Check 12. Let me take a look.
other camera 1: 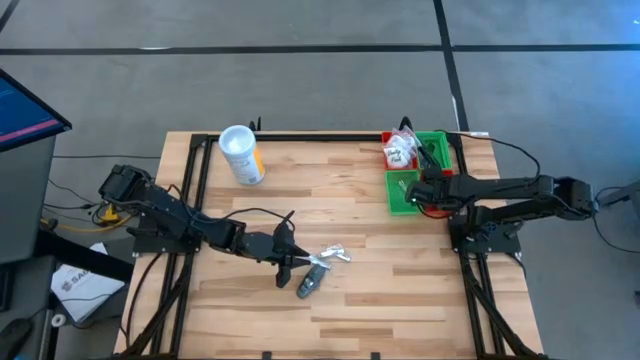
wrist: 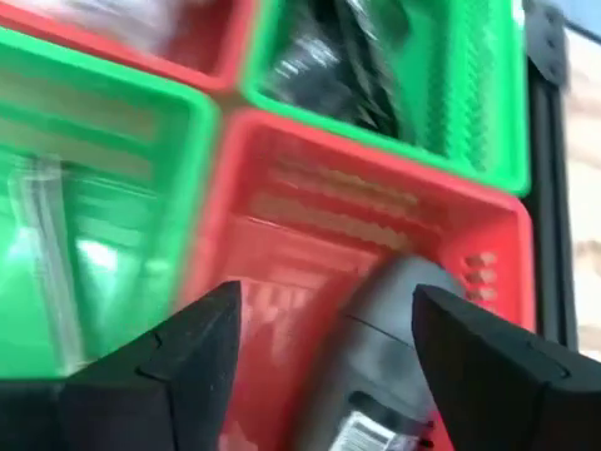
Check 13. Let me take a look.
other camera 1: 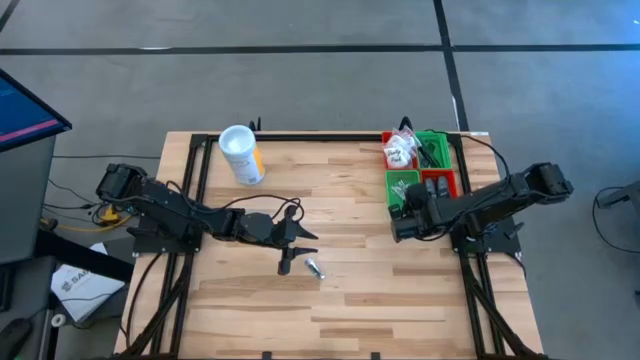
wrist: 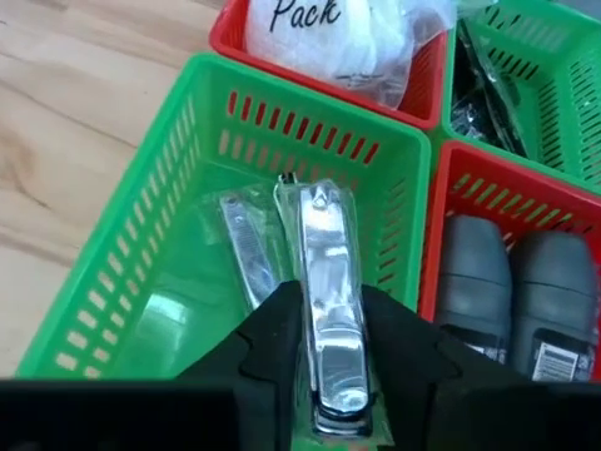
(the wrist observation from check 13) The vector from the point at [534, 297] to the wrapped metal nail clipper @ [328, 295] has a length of 139 millimetres.
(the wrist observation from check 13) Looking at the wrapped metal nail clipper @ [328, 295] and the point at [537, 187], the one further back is the point at [537, 187].
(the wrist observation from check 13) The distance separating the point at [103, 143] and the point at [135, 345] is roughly 106 millimetres.
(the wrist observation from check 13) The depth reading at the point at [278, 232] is 199 millimetres.
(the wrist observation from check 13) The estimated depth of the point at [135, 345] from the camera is 170 millimetres.
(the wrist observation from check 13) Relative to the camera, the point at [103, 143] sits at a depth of 209 millimetres.
